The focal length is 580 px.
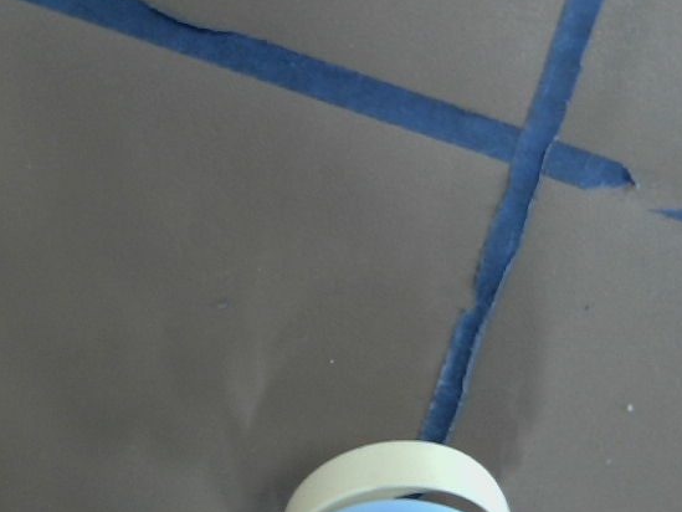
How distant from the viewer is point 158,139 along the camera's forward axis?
0.155 metres

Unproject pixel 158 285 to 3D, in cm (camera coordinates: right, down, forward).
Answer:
(-5.0, 0.8, 15.8)

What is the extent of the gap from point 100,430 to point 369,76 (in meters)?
0.122

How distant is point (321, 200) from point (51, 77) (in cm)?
7.7

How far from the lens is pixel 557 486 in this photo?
0.548ft

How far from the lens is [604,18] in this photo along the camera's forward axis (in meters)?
0.154

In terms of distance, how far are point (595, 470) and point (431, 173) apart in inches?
3.89

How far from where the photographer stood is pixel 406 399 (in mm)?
163

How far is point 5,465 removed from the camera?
0.532 feet

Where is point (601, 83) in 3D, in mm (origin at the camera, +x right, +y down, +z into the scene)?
(71, -47, 156)

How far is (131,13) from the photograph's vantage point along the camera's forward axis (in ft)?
0.496

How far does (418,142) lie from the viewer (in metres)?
0.156

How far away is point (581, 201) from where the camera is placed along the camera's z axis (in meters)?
0.159

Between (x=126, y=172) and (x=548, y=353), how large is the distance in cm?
12.7

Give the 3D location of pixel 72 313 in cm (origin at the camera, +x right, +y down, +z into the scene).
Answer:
(-7.3, 1.6, 15.9)

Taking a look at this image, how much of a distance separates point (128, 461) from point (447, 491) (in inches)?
3.54

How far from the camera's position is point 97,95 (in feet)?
0.502

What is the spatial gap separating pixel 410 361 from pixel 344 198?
0.161ft
